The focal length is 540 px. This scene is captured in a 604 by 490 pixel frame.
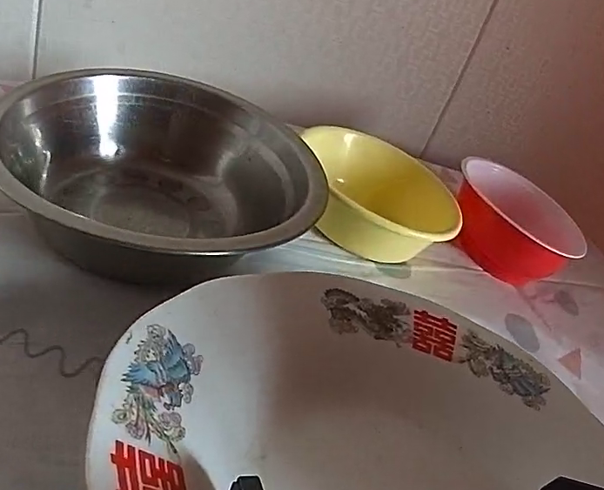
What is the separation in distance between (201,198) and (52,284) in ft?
0.386

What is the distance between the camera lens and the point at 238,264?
10.93 inches

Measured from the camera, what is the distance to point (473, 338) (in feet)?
0.702

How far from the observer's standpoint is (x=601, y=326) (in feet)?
1.342

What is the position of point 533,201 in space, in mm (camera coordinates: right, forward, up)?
(200, 432, 45)

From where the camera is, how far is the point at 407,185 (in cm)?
38.3

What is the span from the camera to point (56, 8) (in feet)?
1.159

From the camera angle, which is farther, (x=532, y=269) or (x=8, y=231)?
(x=532, y=269)

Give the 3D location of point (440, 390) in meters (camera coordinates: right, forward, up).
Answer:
(0.056, 0.200, -0.054)

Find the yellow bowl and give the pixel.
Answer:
(383,203)

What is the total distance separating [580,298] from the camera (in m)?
0.430

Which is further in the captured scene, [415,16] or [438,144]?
[438,144]

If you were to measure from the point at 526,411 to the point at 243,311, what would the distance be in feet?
0.406

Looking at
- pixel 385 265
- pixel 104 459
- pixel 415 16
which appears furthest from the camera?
pixel 415 16

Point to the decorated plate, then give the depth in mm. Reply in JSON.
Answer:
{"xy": [361, 468], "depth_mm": 167}

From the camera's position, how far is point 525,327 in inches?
13.76

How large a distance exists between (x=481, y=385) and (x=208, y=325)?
0.116 meters

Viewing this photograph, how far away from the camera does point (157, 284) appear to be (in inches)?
9.57

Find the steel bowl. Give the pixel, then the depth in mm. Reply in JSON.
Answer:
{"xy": [148, 181], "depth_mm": 316}

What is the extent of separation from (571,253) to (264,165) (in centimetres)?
23.5
